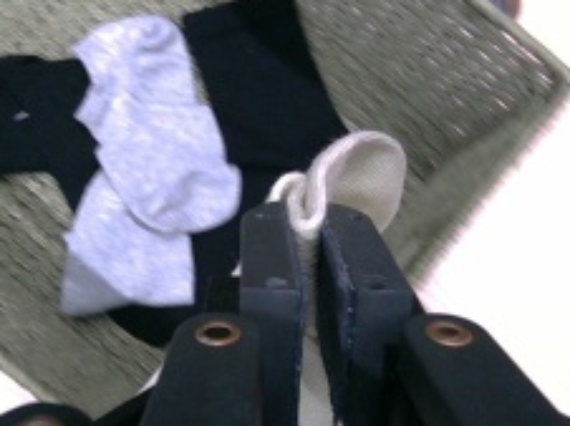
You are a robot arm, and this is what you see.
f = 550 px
<question>Not the length, the width: how wide is the sock near (175, 180)? (Unit: centimetres)</question>
<answer>about 7.2 cm</answer>
<question>The sock near (175, 180): how long? (Unit: centimetres)</question>
<answer>about 13.8 cm</answer>
